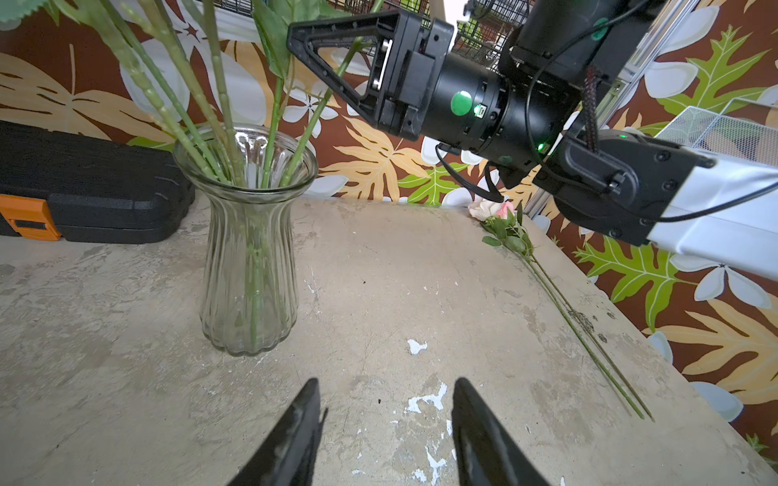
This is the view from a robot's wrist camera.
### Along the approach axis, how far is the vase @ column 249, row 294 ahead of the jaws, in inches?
5.6 in along the approach axis.

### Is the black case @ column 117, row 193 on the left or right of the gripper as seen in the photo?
I'd say left.

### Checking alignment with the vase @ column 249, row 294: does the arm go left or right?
Left, that's it.

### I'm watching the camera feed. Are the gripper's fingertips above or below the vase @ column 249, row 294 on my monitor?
The gripper's fingertips appear below the vase @ column 249, row 294 in the image.

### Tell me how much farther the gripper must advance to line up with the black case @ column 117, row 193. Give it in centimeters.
25.2 cm forward.

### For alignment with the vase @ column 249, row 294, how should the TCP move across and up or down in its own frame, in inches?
Move 5.0 in left and 2.7 in down.

